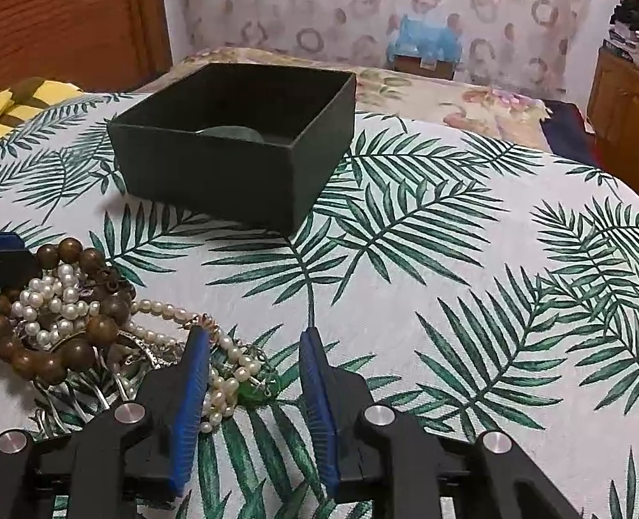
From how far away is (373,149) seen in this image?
296mm

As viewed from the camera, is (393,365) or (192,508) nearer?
(192,508)

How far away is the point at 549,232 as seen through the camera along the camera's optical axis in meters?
0.229

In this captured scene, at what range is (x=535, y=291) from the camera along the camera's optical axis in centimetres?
19.4

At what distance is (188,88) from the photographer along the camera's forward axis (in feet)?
0.898

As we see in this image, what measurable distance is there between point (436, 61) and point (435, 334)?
1889 millimetres

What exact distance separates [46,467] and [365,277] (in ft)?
0.547

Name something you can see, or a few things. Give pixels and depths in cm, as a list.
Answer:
- green stone [255, 396]: 14.8 cm
- yellow plush [2, 120]: 52.9 cm

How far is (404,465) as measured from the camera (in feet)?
0.217

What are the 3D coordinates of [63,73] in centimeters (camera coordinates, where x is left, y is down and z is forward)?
(72.6, -54.6, 86.8)

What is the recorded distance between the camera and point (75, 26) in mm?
846

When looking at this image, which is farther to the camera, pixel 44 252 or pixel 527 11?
pixel 527 11

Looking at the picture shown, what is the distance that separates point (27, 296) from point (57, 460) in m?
0.121

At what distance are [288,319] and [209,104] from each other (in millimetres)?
215

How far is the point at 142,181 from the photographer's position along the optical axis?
23.3 centimetres

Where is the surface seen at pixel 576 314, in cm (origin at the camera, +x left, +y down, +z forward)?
(-14.4, 3.1, 18.3)

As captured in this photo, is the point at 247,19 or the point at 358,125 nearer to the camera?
the point at 358,125

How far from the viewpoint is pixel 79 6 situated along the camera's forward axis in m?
0.829
